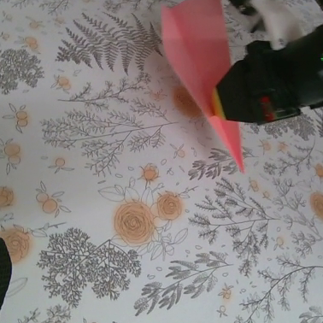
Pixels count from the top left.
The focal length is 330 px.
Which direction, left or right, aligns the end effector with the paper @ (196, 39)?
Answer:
right
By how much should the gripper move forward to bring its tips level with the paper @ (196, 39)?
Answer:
30.0 cm
